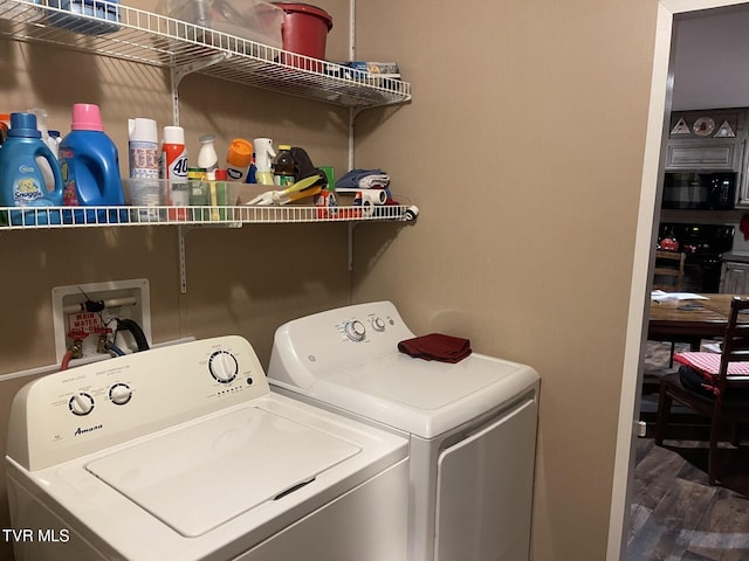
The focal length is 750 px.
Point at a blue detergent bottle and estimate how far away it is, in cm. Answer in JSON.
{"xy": [90, 170], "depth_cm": 161.8}
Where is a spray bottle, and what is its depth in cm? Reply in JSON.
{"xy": [176, 167], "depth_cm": 177.8}
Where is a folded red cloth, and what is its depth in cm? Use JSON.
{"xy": [437, 347], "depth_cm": 225.5}
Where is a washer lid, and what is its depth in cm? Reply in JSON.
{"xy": [219, 468], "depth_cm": 156.2}
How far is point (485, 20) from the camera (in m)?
2.210
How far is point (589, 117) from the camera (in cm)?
204.2
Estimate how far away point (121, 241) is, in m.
1.954
